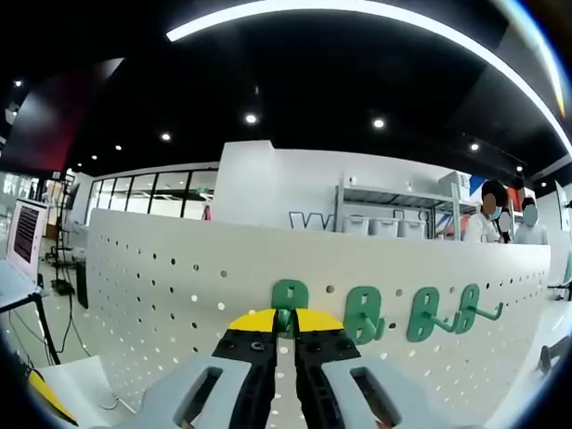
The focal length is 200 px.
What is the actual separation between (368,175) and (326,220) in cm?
89.7

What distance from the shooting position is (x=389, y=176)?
8.259 ft

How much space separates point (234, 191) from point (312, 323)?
2.658 m

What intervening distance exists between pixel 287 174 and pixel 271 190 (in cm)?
32.5

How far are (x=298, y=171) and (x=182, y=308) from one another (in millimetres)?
2668

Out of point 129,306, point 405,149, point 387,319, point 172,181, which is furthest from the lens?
point 172,181

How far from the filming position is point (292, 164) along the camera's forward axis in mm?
2731

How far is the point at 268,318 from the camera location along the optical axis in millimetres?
94

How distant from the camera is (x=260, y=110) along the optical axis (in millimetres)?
2452

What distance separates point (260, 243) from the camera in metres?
0.135

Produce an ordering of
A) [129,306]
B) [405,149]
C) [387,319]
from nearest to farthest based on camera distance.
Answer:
[387,319], [129,306], [405,149]

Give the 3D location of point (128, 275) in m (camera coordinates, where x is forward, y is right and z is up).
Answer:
(0.154, -0.170, -0.064)

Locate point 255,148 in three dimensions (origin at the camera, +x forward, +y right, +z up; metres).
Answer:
(2.709, -0.435, 0.961)

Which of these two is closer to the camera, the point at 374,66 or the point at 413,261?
the point at 413,261

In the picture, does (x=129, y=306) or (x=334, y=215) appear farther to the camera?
(x=334, y=215)

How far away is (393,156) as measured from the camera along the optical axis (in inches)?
101.22

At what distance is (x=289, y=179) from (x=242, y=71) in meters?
1.574

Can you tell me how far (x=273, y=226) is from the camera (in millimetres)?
2608

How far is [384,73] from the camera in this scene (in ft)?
5.028

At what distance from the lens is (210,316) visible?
0.132 m

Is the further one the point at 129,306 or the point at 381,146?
the point at 381,146

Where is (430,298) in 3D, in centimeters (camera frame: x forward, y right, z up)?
(10.6, 10.6, -6.1)

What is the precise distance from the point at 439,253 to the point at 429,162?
3.351 meters
